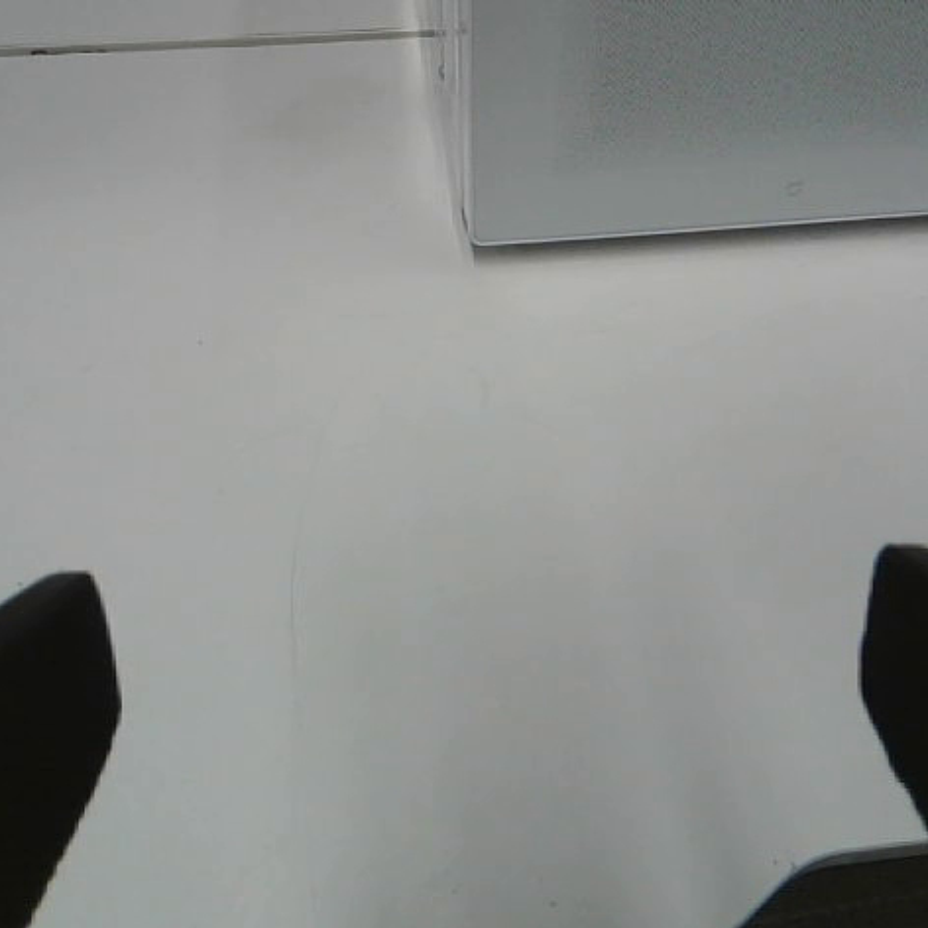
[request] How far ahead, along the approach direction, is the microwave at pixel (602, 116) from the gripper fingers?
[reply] Something like 38.5 centimeters.
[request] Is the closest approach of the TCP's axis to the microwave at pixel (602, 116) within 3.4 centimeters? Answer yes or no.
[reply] No.
